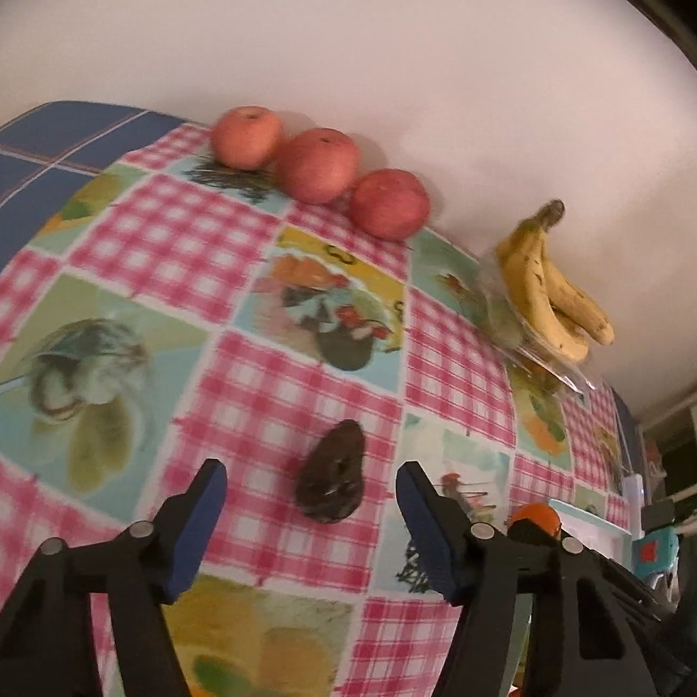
Prompt: The dark wrinkled fruit at 330,485 — how long is it?
Options: 1.0 centimetres | 2.1 centimetres | 4.7 centimetres
Response: 4.7 centimetres

Prompt: In this picture, how far from the camera is the dark wrinkled fruit at 330,485?
Options: 14.1 centimetres | 22.2 centimetres
Response: 14.1 centimetres

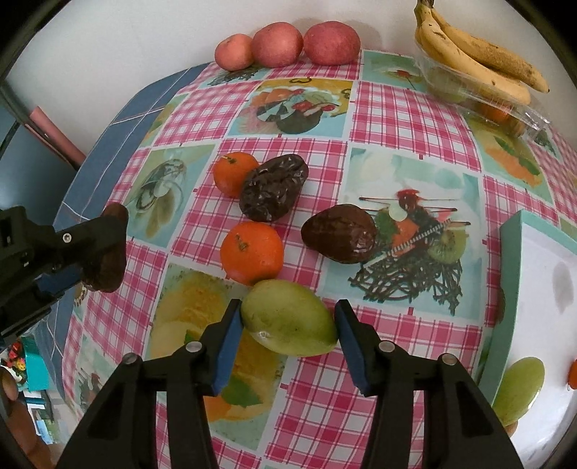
Prompt: In this picture, how far from the camera is the green mango at 289,318?
Options: 10.0 centimetres | 6.5 centimetres
Response: 10.0 centimetres

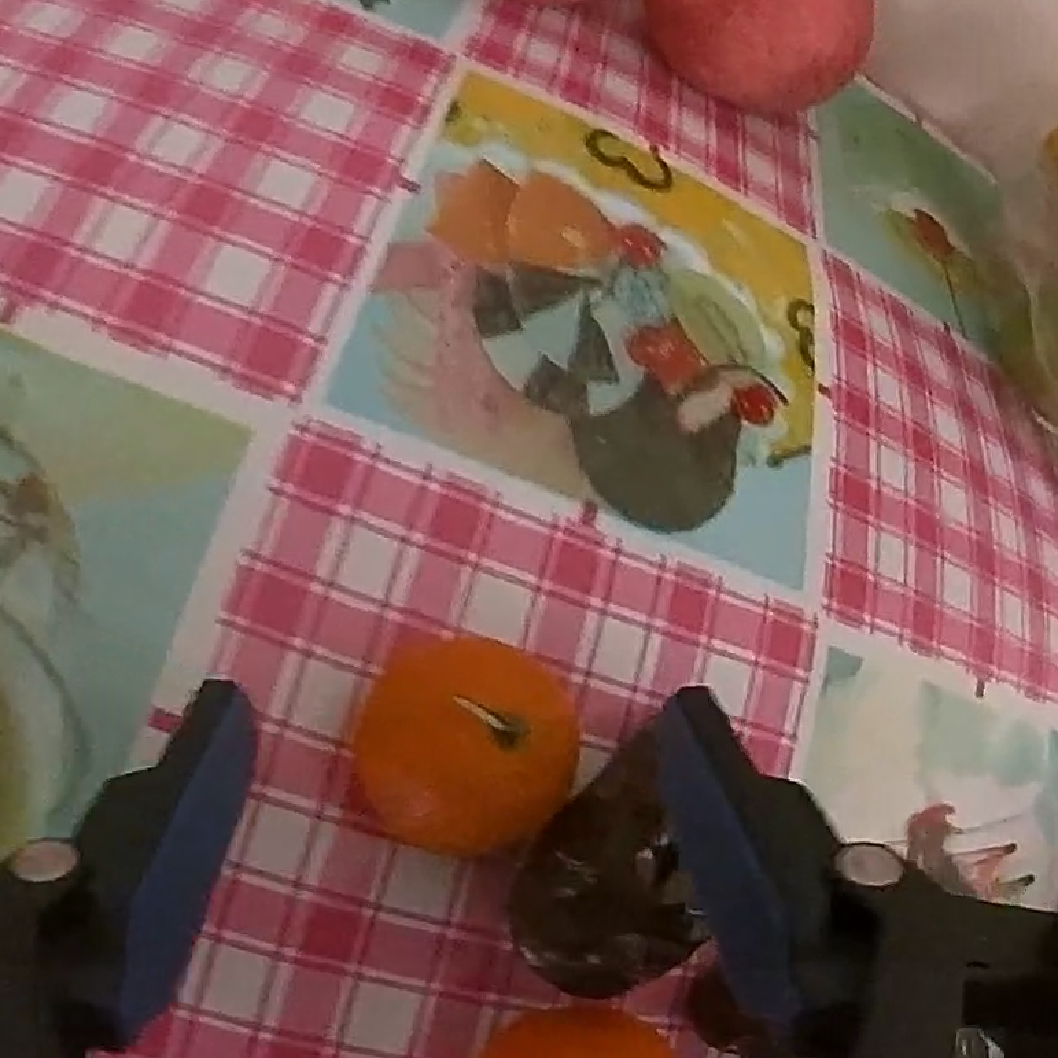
Prompt: In this picture, how far from the camera is the orange mandarin at 468,741?
Options: 12.0 centimetres | 6.4 centimetres | 22.6 centimetres
Response: 12.0 centimetres

